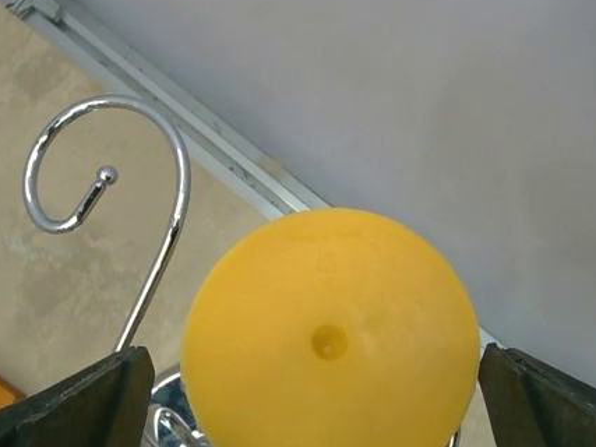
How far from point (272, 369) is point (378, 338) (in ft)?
0.091

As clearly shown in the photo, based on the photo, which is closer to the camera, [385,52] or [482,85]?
[482,85]

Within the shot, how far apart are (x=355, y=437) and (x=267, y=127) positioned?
1.310ft

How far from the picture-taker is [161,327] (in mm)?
501

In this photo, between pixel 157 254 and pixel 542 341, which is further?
pixel 157 254

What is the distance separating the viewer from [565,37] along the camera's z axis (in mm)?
214

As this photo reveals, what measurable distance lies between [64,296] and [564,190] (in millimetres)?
402

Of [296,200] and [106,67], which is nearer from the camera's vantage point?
[296,200]

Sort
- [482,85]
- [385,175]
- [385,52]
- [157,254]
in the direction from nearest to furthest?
[482,85] < [385,52] < [385,175] < [157,254]

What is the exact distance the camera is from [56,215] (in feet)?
1.751

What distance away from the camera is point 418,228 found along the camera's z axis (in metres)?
0.454

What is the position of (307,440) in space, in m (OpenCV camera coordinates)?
(0.002, 0.052, 0.144)

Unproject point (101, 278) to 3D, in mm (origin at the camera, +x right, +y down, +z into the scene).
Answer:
(-165, 47, 516)

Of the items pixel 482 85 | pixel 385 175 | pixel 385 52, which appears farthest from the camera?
pixel 385 175

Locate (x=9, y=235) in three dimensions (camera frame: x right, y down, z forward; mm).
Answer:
(-248, 11, 531)

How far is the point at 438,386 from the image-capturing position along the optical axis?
0.144m

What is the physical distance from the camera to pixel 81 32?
0.613 metres

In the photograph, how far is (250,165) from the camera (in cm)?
56.5

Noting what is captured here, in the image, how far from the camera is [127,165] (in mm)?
545

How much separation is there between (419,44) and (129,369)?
0.682ft

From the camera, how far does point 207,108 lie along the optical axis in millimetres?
589

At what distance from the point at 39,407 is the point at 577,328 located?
373 millimetres

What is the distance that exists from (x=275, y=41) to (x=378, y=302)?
26.7 cm
